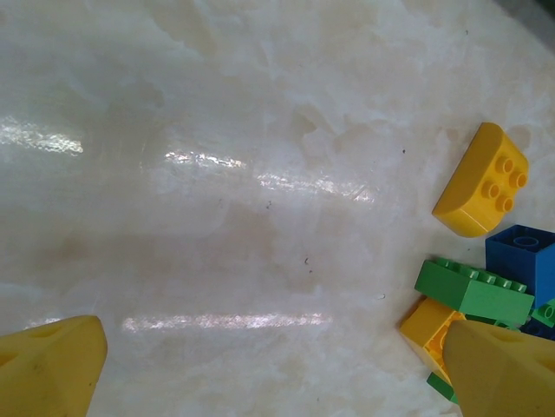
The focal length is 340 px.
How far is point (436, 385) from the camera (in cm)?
22.5
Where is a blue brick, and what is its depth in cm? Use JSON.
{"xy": [519, 252], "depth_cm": 20.7}
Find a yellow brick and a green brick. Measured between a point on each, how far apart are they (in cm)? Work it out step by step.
Yellow brick: at (479, 195), depth ≈ 18.6 cm
Green brick: at (474, 291), depth ≈ 18.2 cm
Gap across the image ≈ 5.2 cm
Depth gap = 18.6 - 18.2 = 0.4 cm
Distance = sqrt(gap across the image^2 + depth gap^2) = sqrt(5.2^2 + 0.4^2) = 5.2 cm
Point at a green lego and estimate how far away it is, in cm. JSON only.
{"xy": [434, 381], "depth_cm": 22.6}
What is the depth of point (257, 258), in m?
0.163
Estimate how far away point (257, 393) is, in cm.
17.9
